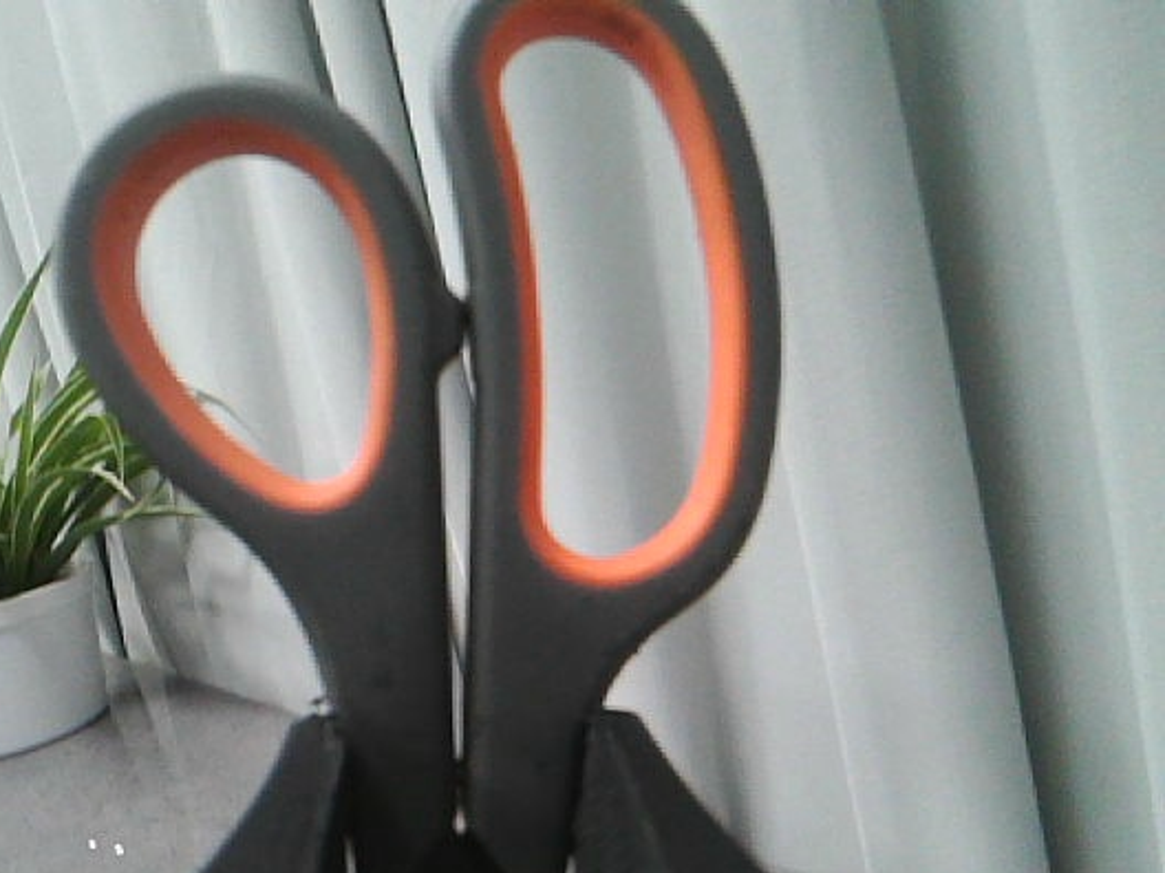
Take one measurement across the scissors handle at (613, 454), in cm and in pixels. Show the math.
True size ≈ 3.3 cm
Edges: (475, 460), (770, 448)
Apparent size = √((770 − 475)² + (460 − 448)²) = 295 px
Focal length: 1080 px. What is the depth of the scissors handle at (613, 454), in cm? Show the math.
Depth = focal length × true size / apparent size = 1080 × 3.3 / 295 = 12.1 cm
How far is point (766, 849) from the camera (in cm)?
55.5
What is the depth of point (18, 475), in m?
0.905
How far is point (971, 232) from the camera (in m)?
0.398
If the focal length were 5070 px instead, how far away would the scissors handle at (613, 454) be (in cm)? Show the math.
Depth = focal length × true size / apparent size = 5070 × 3.3 / 295 = 56.7 cm
